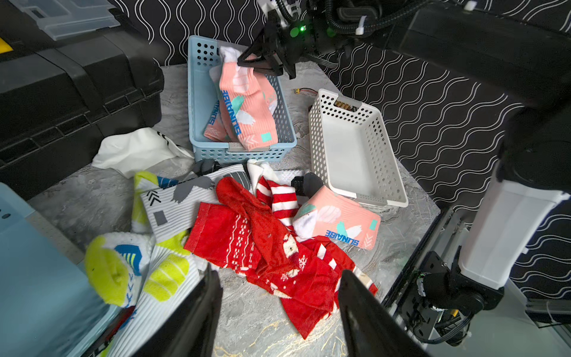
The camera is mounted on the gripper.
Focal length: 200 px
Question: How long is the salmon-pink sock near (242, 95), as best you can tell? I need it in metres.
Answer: 0.215 metres

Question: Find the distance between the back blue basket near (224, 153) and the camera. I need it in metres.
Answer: 0.394 metres

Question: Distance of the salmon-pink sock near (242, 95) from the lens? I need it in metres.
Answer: 0.416 metres

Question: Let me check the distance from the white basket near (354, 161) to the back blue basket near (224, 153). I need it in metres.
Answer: 0.369 metres

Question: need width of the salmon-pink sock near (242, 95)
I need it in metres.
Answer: 0.086 metres

